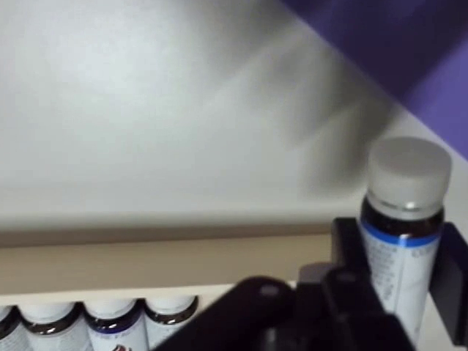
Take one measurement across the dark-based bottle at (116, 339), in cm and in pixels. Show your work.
True size ≈ 2.2 cm
Edge pixels: (92, 343), (146, 335)
Size in the image = √((146 - 92)² + (343 - 335)²) = 55 px
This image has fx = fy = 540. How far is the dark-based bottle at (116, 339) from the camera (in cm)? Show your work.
Distance = focal length · true size / size in the image = 540 · 2.2 / 55 = 21.6 cm
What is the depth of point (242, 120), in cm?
19.7
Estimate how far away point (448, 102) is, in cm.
20.8
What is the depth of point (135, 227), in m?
0.22
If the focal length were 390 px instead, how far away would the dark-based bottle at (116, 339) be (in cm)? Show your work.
Distance = focal length · true size / size in the image = 390 · 2.2 / 55 = 15.6 cm
